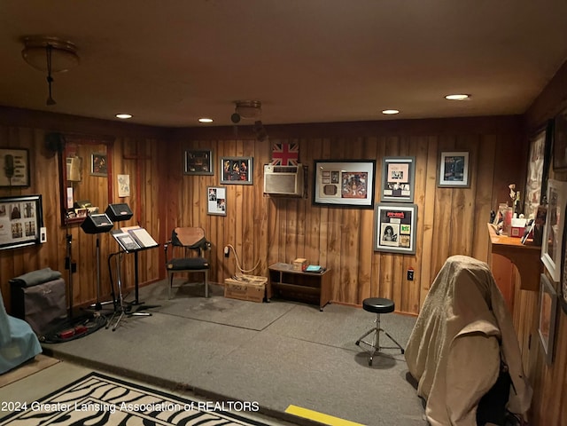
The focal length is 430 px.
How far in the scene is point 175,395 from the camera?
3172 mm

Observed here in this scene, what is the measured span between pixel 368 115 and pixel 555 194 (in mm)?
2475

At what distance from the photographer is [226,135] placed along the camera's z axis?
220 inches

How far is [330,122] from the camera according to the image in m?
4.94

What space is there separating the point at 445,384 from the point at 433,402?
14 cm

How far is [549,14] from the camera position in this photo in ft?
4.69

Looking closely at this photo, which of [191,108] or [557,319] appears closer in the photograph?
[557,319]

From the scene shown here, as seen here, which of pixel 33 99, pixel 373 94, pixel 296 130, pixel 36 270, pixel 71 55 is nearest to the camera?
pixel 71 55

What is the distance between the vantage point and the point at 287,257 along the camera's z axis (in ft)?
17.8

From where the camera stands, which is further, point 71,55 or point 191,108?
point 191,108

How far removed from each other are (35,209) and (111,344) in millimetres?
1615

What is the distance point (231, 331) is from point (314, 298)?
1.28 metres

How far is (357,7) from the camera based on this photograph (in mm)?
1387

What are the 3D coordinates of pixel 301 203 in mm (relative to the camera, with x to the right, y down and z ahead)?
(225, -115, 5270)

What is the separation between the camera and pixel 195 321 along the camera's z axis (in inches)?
178

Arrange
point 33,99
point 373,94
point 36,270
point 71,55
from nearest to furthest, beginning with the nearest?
1. point 71,55
2. point 373,94
3. point 33,99
4. point 36,270

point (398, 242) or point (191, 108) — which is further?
point (398, 242)

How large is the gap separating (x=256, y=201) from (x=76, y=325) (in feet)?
8.17

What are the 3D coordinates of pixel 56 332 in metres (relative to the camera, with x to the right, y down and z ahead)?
(-2.20, 1.15, 4.11)

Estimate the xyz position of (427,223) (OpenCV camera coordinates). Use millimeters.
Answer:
(1572, 111, 4648)

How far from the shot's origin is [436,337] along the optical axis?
2904mm

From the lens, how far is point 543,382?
2291 millimetres

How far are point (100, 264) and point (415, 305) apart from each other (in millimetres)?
3738
